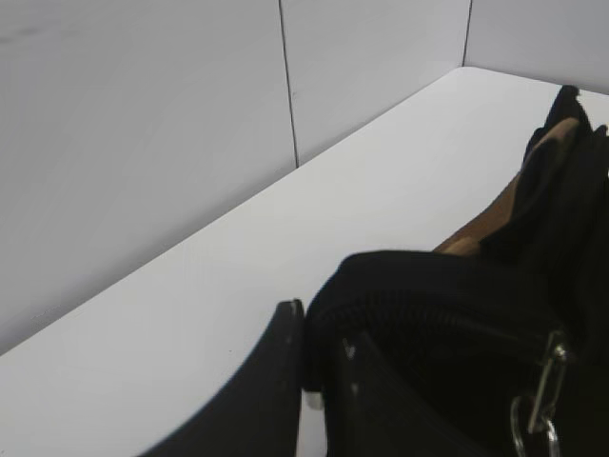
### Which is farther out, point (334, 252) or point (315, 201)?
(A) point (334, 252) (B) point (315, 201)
B

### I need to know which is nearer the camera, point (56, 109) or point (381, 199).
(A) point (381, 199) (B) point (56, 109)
B

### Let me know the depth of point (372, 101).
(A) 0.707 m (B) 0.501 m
A

